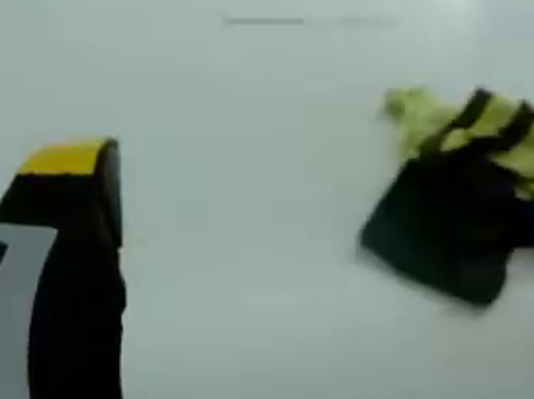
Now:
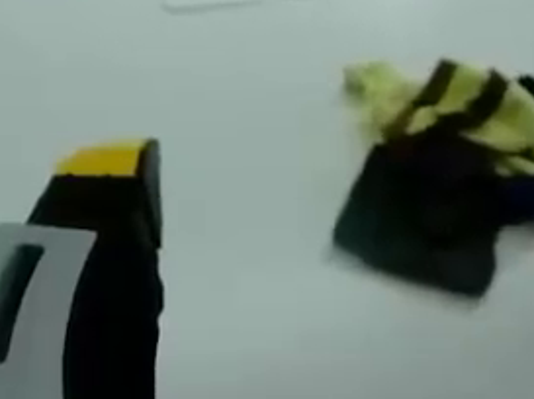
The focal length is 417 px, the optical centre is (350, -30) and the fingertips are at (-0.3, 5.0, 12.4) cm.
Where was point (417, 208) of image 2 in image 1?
[441, 221]
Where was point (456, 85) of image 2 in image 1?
[490, 111]
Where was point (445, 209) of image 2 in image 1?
[467, 224]
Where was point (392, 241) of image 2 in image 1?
[415, 250]
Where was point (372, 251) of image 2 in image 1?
[396, 257]
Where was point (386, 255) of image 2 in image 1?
[409, 262]
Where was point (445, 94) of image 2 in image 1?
[478, 119]
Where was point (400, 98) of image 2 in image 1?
[436, 121]
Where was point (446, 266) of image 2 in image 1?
[463, 277]
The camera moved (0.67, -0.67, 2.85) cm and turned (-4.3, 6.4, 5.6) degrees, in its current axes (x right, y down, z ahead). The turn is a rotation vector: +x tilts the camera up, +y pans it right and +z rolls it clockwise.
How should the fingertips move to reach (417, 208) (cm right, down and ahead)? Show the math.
In image 1: (441, 221)
Lens distortion: too large to triangulate
Depth by eye: about 24.8 cm
Right of the camera: about 4.5 cm
Down from the camera: about 16.2 cm
From the fingertips = (right, down, depth) - fingertips = (4.5, 16.2, 24.8) - (-0.3, 5.0, 12.4) = (4.8, 11.2, 12.4) cm
Is that point where the fingertips would close? no
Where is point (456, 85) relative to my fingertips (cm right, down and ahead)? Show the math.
In image 1: (490, 111)
Lens distortion: too large to triangulate
Depth by eye: about 31.4 cm
Right of the camera: about 8.4 cm
Down from the camera: about 9.1 cm
From the fingertips = (right, down, depth) - fingertips = (8.4, 9.1, 31.4) - (-0.3, 5.0, 12.4) = (8.7, 4.1, 19.0) cm
Is that point where the fingertips would close? no
